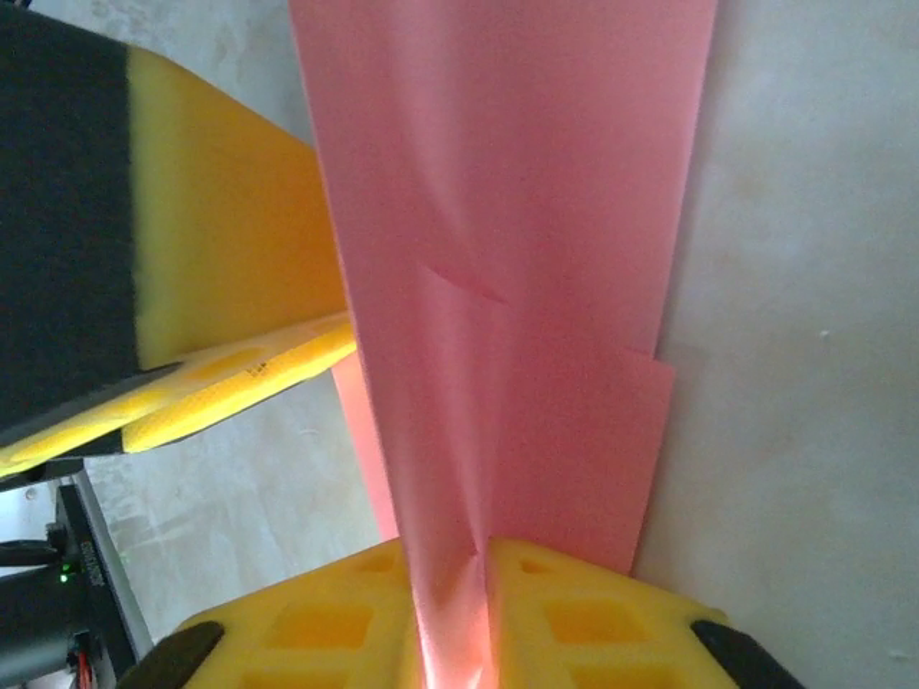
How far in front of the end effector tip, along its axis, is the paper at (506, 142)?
3.4 centimetres in the pointing direction.
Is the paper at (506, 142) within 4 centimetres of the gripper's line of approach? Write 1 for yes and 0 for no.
0
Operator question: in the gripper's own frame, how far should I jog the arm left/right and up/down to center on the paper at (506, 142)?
You'd move 0.7 centimetres to the right and 6.2 centimetres up.
